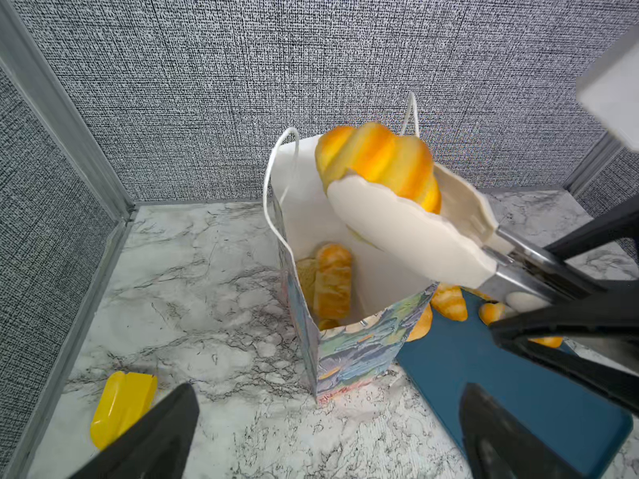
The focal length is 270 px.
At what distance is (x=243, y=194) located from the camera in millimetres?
659

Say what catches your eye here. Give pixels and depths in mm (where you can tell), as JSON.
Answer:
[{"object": "croissant", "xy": [379, 162], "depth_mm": 147}, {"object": "paper bag", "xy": [345, 352]}]

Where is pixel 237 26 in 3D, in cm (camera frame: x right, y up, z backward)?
(-13.3, 32.2, -44.3)

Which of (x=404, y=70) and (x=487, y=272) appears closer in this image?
(x=487, y=272)

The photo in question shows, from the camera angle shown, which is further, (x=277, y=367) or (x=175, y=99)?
(x=175, y=99)

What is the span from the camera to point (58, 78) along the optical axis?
0.46 m

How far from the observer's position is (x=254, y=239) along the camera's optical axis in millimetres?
575

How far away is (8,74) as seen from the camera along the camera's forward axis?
0.42m

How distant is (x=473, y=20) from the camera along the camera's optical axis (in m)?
0.47

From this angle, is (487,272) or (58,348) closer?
(487,272)

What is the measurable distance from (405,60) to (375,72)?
5.8 cm

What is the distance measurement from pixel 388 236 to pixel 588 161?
0.91 m

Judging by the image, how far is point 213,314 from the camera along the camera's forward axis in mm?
468

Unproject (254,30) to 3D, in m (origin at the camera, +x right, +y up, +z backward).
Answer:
(-0.107, 0.321, -0.449)

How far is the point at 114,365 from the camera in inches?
16.24

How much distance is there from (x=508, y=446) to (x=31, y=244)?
63.3 cm

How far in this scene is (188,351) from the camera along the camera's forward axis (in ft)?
1.41

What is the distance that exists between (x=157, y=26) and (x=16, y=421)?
591 millimetres
